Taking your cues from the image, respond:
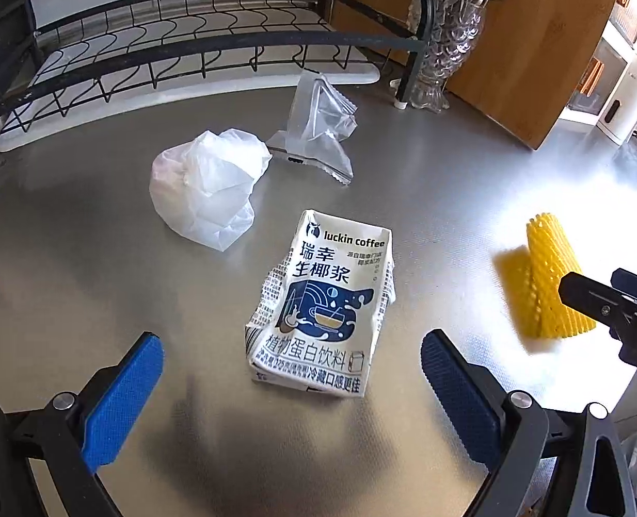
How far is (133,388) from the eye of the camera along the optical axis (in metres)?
0.080

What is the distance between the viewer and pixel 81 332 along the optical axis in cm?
13.0

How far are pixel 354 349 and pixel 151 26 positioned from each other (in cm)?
40.0

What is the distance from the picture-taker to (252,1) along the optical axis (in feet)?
1.044

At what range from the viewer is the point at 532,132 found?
285 mm

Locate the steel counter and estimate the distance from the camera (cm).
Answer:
(86, 284), 14.4 cm

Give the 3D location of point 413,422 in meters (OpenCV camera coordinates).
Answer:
(0.048, 0.081, 0.137)

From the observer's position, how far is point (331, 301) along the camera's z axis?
13.7 cm

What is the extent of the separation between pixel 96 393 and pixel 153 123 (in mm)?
226

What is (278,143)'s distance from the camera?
20.8cm

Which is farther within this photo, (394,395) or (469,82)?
(469,82)

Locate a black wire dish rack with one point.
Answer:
(169, 41)

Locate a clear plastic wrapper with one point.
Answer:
[320,129]

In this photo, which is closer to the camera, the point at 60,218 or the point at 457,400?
the point at 457,400

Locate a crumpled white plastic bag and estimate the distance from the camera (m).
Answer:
(206, 186), 0.145 m

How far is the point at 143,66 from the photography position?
0.202 meters

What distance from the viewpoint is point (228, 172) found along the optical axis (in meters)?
0.147

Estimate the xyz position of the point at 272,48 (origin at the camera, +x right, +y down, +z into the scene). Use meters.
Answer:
(-0.038, -0.188, 0.238)

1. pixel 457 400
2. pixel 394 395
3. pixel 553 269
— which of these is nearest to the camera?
pixel 457 400

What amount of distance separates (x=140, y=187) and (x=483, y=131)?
333mm

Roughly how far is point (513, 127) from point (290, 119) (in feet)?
0.928
